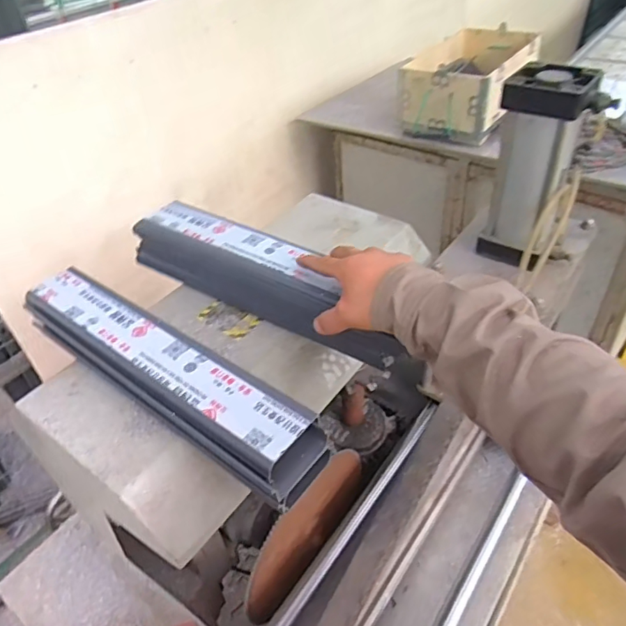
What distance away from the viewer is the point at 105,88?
4.131ft

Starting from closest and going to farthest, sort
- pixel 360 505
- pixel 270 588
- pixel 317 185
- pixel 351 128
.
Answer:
pixel 270 588
pixel 360 505
pixel 351 128
pixel 317 185

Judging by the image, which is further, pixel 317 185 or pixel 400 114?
pixel 317 185

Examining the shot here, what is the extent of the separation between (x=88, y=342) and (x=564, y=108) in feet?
2.05

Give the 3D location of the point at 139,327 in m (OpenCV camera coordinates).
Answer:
(-0.200, 0.016, 0.597)

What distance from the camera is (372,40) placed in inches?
75.73

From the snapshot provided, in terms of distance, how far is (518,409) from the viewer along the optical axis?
39.1 cm

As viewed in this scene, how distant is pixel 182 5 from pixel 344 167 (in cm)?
70.8

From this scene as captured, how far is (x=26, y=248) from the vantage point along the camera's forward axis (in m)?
1.20

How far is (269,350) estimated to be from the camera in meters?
0.63

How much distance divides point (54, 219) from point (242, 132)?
649 millimetres

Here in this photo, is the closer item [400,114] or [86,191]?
[86,191]

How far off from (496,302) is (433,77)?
1141 millimetres

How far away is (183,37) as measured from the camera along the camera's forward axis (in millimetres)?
1371

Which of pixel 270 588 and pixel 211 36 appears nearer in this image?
pixel 270 588

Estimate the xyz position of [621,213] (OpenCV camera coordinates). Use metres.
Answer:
(0.790, -0.254, 1.324)

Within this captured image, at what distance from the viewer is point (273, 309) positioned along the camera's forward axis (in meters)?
0.65

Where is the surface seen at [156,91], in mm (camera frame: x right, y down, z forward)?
(-416, -588, 1375)

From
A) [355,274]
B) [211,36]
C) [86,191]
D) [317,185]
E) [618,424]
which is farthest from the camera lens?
[317,185]

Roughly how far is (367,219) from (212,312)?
0.995 ft

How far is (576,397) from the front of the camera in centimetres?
36.0

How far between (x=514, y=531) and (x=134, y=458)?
632mm

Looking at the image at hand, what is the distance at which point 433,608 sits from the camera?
30.14 inches
